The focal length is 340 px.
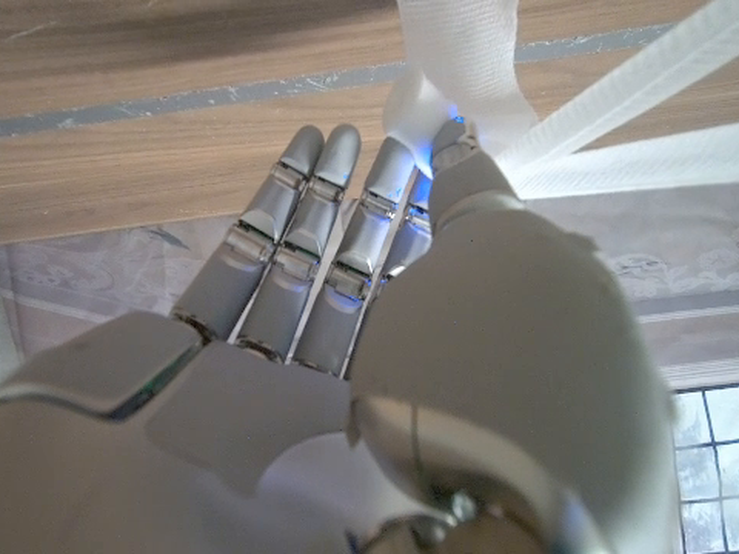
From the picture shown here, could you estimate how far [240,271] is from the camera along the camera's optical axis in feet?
0.316

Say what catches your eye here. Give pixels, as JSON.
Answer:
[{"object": "strip", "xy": [464, 63]}]

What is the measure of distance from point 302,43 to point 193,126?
0.362 ft

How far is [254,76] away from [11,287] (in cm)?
49.8

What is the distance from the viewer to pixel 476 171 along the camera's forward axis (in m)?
0.098

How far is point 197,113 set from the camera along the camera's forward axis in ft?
0.764

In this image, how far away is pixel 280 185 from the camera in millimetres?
113

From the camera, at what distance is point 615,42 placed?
0.837 ft

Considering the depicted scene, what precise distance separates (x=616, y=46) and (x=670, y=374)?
0.432 meters

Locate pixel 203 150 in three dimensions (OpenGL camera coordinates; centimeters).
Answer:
(-14.2, 10.0, -28.1)

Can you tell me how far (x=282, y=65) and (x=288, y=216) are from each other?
140mm

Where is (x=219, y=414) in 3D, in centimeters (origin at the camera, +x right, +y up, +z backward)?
(-2.7, -2.3, -5.7)

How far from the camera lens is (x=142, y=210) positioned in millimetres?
383

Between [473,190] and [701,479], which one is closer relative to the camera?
[473,190]

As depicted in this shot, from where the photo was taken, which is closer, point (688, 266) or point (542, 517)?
point (542, 517)

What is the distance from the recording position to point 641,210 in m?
0.537

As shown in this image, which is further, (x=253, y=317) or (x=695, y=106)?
(x=695, y=106)

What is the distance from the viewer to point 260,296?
0.100 m
